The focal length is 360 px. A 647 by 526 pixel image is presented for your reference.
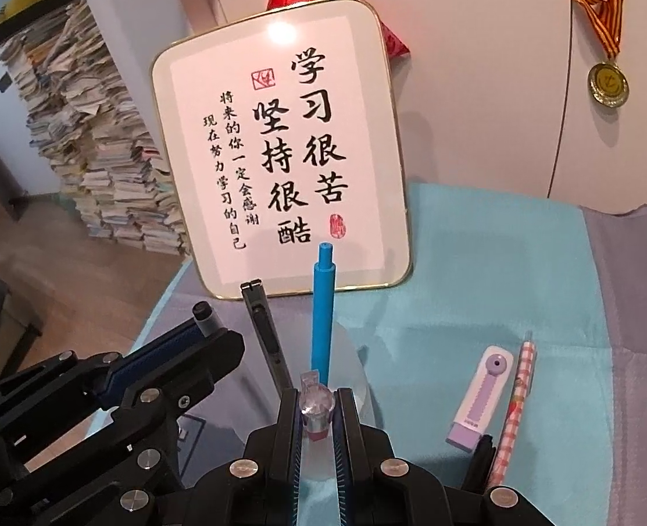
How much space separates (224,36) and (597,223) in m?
0.399

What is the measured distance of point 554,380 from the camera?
0.214 meters

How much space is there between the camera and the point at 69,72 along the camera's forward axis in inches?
27.90

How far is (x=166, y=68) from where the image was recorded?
25.0cm

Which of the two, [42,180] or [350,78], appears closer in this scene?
[350,78]

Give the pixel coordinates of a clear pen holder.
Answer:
(348, 369)

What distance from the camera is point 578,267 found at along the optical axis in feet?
0.900

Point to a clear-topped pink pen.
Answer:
[317, 407]

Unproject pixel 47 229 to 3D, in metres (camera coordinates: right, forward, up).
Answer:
(-1.724, 1.767, 0.270)

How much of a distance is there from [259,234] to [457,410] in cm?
20.7

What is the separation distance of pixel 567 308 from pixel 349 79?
9.92 inches

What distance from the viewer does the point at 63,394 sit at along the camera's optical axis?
0.102 metres

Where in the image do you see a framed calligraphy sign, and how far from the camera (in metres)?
(284, 153), 0.269 metres

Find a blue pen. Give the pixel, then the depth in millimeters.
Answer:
(322,311), 170 millimeters

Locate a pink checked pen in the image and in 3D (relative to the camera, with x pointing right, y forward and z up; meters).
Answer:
[517, 404], at (0.133, 0.203, -0.091)

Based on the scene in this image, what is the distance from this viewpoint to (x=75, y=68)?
0.692m

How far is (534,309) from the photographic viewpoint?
10.15 inches

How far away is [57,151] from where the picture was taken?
3.417ft

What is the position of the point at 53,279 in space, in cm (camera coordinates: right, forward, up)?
(-129.4, 136.8, -3.8)

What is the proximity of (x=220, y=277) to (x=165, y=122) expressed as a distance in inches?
5.90

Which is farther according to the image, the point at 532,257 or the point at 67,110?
the point at 67,110

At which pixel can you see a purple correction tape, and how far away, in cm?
(482,398), 20.7 cm

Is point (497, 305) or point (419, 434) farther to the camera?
point (497, 305)
